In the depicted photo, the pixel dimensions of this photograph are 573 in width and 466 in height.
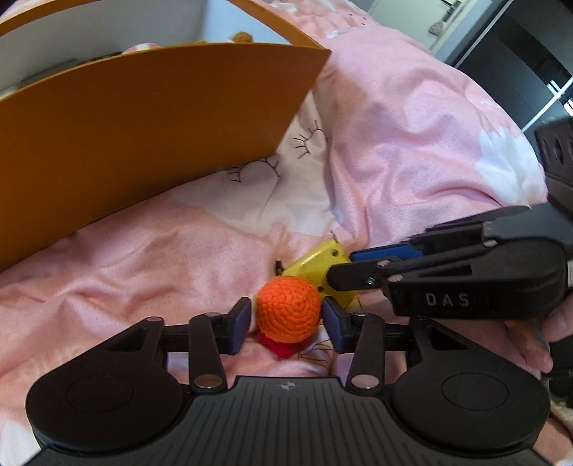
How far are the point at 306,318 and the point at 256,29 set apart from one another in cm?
20.2

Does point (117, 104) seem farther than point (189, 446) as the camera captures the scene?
Yes

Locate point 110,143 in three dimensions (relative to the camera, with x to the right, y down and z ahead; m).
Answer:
(-0.082, -0.041, 0.099)

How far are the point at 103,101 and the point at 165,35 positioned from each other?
0.210 metres

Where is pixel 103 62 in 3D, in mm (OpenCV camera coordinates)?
(-67, -62, 64)

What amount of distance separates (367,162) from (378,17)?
1.909 meters

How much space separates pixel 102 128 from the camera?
0.089 m

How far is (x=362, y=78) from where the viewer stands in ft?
0.610

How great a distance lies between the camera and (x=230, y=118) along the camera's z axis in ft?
0.463

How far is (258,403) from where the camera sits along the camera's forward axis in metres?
0.051

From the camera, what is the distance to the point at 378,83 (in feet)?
0.590

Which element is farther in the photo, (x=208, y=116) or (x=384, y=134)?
(x=384, y=134)

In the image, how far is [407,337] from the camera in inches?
3.24

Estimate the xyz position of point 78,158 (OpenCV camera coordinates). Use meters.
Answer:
(-0.097, -0.034, 0.091)

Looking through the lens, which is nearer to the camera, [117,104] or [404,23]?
[117,104]

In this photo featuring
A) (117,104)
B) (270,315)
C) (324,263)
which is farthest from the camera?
(324,263)

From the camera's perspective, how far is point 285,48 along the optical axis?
0.360 ft

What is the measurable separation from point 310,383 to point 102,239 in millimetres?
141

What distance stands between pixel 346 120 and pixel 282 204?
0.087m

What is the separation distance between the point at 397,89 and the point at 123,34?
0.268 metres

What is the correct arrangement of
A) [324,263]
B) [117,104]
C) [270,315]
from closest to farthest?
[117,104], [270,315], [324,263]

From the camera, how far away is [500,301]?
0.215ft

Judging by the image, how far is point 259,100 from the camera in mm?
140
